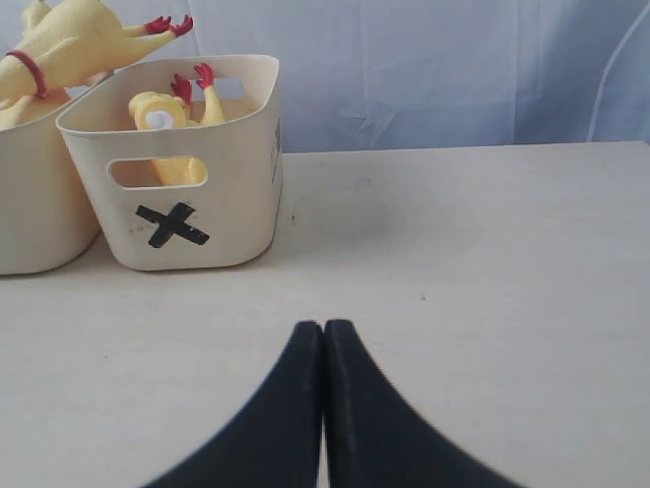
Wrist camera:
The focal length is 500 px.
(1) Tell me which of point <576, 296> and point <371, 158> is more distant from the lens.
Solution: point <371, 158>
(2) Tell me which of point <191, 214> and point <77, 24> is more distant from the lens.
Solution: point <77, 24>
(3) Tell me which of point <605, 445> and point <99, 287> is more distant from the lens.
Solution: point <99, 287>
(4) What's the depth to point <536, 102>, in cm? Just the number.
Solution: 75
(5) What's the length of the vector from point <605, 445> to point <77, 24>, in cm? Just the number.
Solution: 58
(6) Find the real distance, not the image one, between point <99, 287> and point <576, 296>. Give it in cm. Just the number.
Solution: 41
